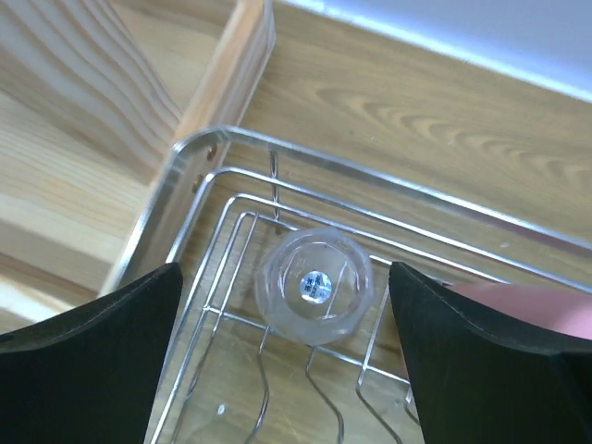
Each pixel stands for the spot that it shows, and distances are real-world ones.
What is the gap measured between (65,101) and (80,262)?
15.2 cm

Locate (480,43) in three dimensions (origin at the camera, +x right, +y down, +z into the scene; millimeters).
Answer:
(136, -134, 268)

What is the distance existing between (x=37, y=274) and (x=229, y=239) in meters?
0.12

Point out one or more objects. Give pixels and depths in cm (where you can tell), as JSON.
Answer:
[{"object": "pink cup", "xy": [532, 305], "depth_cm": 13.1}, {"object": "clear glass", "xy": [314, 285]}]

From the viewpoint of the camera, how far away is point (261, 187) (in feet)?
0.84

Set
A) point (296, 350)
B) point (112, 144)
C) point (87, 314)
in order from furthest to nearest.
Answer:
point (296, 350)
point (112, 144)
point (87, 314)

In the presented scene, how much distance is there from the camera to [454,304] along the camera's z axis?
97 mm

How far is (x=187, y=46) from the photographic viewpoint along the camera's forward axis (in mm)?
271

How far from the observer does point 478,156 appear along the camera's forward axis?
10.23 inches

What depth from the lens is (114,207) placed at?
9.88 inches

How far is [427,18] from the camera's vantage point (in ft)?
0.87

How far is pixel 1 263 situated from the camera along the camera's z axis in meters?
0.23

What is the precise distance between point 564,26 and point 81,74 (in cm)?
28.2

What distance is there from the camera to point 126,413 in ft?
0.34

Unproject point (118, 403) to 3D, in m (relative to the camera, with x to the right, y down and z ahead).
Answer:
(-0.049, 0.049, 0.098)

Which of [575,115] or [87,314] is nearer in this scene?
[87,314]

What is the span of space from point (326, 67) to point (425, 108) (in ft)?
0.26

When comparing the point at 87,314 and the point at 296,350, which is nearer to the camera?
the point at 87,314
